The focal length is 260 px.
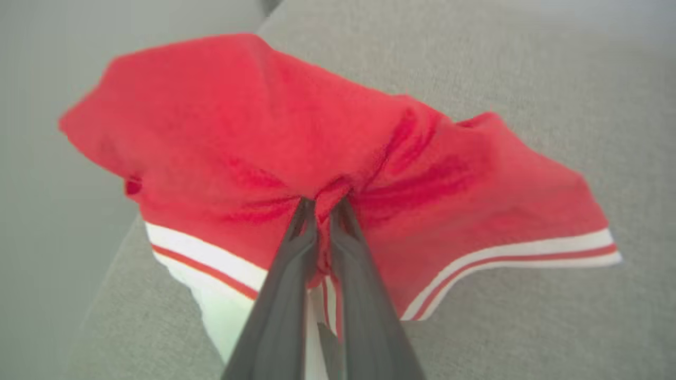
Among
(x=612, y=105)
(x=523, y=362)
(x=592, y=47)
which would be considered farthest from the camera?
(x=592, y=47)

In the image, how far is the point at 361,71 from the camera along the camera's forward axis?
21.3 centimetres

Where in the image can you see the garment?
(296, 148)

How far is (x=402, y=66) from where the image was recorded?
21.2cm

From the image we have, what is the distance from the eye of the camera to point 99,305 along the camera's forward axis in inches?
7.19

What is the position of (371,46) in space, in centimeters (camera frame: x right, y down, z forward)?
(3.0, -11.8, 22.3)

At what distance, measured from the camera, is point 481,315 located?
0.146 meters

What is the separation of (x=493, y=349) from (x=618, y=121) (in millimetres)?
189

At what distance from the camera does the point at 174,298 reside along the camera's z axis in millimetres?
169

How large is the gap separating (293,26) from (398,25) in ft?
0.322

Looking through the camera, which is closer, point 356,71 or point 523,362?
point 523,362

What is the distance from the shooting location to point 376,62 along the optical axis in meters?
0.215

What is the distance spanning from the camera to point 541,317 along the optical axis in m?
0.142

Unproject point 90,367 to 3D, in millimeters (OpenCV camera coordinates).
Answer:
(-171, 129, 167)

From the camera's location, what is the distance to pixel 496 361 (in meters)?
0.138

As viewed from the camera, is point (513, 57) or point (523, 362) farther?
point (513, 57)

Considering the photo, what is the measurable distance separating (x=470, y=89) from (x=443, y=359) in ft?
0.607

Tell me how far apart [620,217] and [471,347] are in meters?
0.129
